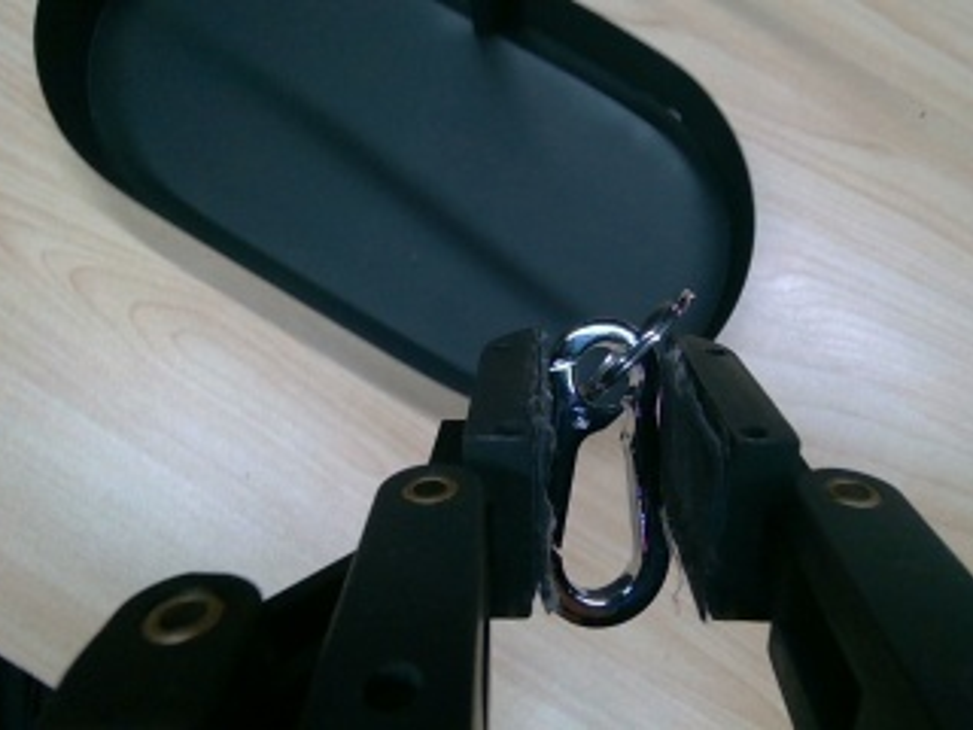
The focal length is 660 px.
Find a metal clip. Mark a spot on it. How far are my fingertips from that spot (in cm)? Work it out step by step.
Where the fingertips would meet: pixel (601, 415), depth ~ 11.2 cm
Metal clip: pixel (579, 603), depth ~ 9.1 cm
Ahead = object depth - fingertip depth = 9.1 - 11.2 = -2.1 cm
Right of the fingertips ~ -0.5 cm
Down from the fingertips ~ 2.5 cm
Distance = sqrt(ahead**2 + right**2 + down**2) = sqrt((-2.1)**2 + (-0.5)**2 + 2.5**2) = 3.3 cm
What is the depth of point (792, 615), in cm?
7.5
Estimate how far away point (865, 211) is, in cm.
28.3
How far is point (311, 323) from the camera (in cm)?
27.1
